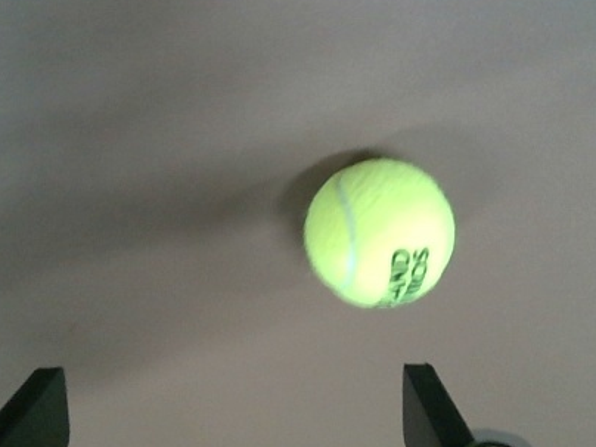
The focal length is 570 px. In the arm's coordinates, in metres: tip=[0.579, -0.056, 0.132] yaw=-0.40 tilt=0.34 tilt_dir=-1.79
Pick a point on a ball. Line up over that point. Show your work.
Ball: at (379, 232)
Where the gripper would land: (230, 169)
Error right in the picture ≈ 0.063 m
Error up in the picture ≈ -0.006 m
Picture right, in the arm's axes = (cos(yaw), sin(yaw)) = (cos(-0.40), sin(-0.40)) = (0.921, -0.389)
Picture up, in the arm's axes = (-sin(yaw), cos(yaw)) = (0.389, 0.921)
Move = error right × picture right + error up × picture up = 0.063 × (0.921, -0.389) + (-0.006) × (0.389, 0.921) = (0.056, -0.030) m
New position = tip + move = (0.579, -0.056) + (0.056, -0.030) = (0.635, -0.086) m
Distance to move = √(0.056² + (-0.030)²) = 0.064 m
Lined up to begin with (within 0.02 m)? 0.064 ≥ 0.02, so no
